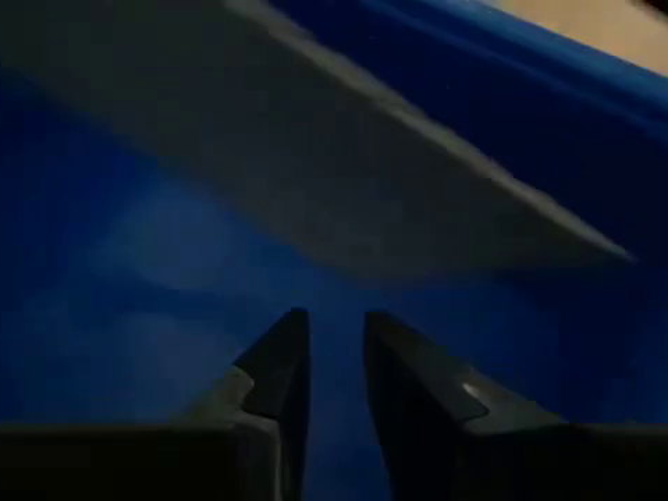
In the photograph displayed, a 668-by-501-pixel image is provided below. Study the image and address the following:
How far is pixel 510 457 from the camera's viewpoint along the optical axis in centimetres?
5.0

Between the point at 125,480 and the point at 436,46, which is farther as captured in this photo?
the point at 436,46

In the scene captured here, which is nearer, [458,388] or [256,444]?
[256,444]

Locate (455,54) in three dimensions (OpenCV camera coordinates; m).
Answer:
(0.063, -0.103, 0.245)

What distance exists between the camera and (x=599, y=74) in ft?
0.700

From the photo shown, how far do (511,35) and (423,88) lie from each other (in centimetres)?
5.4

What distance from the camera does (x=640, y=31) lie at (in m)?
0.669

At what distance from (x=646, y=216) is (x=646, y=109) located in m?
0.051

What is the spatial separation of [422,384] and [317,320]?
28.0 cm

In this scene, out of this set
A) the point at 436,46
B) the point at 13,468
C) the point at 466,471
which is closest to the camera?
the point at 13,468

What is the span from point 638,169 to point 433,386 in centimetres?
20.3

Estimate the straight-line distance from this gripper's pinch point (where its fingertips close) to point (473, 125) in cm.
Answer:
19.1

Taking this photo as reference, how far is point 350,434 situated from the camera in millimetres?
309

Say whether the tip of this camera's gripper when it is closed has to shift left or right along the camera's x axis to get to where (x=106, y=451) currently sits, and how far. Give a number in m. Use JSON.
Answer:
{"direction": "left", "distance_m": 0.019}

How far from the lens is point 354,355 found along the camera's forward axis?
334 millimetres

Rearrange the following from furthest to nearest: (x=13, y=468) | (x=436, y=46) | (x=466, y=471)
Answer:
(x=436, y=46)
(x=466, y=471)
(x=13, y=468)

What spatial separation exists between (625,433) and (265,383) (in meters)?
0.046

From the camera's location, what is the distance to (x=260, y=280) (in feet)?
1.198

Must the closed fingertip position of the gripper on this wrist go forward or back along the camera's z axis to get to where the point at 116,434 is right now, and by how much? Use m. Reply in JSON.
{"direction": "back", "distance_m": 0.075}

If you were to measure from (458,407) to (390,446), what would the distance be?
28 millimetres

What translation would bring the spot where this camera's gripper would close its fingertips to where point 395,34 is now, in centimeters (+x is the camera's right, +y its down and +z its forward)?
(3.4, -14.2, 15.1)

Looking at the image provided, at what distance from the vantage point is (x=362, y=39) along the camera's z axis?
27.8 centimetres

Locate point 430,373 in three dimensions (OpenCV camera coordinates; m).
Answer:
(0.015, 0.020, 0.075)

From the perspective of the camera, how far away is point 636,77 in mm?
210

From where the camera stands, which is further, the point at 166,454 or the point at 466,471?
the point at 466,471

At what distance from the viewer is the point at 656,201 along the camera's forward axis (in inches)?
8.73

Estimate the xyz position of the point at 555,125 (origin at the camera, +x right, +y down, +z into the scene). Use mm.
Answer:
(109, -62, 233)
